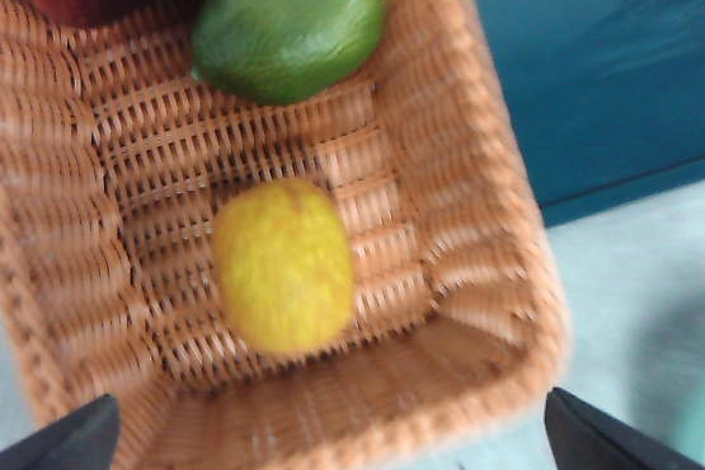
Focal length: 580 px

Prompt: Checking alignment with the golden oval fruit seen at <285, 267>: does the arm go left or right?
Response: left

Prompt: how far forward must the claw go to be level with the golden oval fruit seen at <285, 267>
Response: around 10.4 centimetres

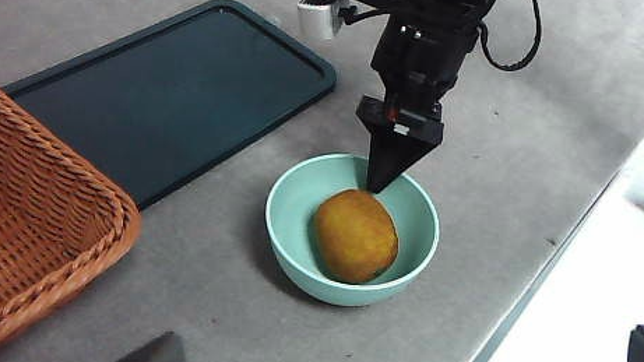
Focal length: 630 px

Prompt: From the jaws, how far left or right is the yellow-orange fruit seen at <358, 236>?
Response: 3.6 centimetres to the left

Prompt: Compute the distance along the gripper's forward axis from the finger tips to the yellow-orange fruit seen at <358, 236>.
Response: around 29.7 centimetres

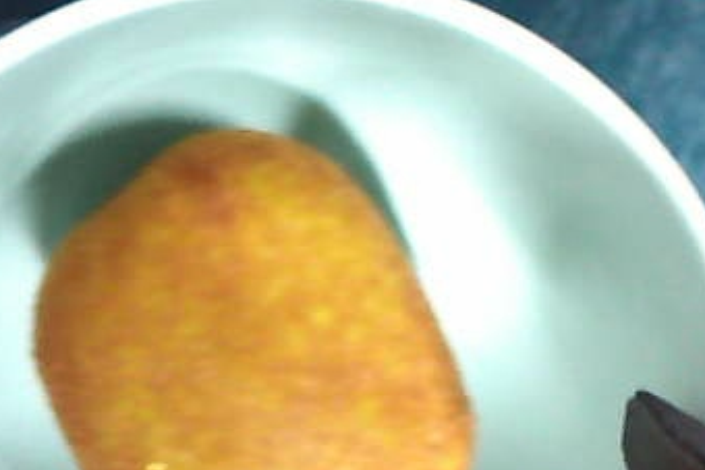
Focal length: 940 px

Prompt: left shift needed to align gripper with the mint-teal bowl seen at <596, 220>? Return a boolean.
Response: false

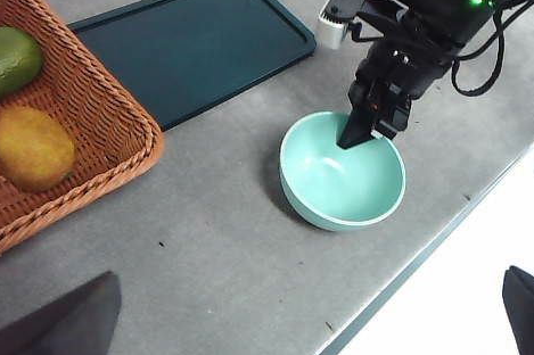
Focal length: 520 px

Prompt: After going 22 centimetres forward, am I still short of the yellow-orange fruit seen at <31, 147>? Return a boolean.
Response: true

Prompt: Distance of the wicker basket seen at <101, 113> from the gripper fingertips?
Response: around 38.5 centimetres

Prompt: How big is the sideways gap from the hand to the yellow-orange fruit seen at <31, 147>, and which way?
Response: 21.9 centimetres to the left

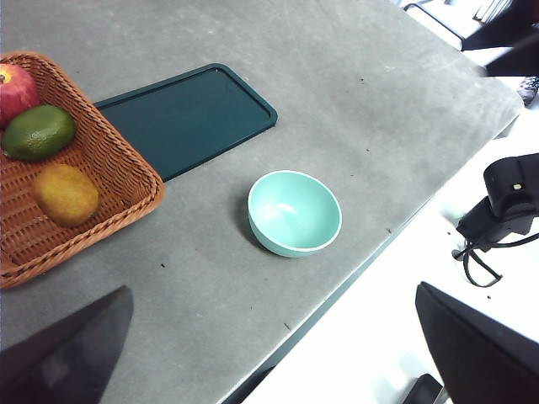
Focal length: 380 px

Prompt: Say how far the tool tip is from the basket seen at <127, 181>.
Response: around 37.4 centimetres

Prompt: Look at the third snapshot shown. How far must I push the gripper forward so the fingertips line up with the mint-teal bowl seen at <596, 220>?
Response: around 2.0 centimetres

